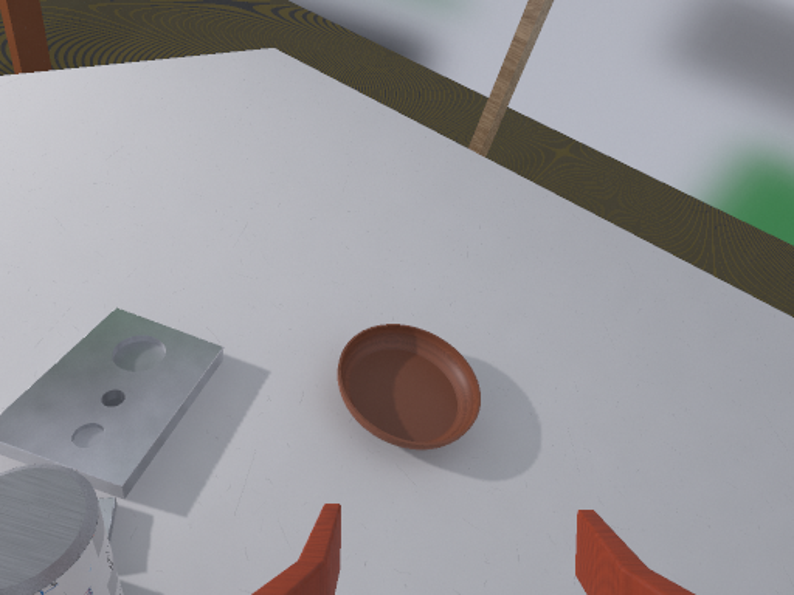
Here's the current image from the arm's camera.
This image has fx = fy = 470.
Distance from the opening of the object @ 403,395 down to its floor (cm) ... 2.2
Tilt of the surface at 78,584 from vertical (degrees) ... 0
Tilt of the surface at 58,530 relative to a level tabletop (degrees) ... 0
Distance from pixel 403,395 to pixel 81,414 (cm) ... 25.3
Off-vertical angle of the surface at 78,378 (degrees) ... 90
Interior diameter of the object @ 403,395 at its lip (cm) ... 13.1
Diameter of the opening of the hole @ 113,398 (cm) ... 1.5
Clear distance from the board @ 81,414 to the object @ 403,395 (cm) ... 9.9
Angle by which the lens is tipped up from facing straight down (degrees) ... 51
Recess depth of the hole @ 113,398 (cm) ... 1.1
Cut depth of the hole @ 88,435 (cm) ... 0.5
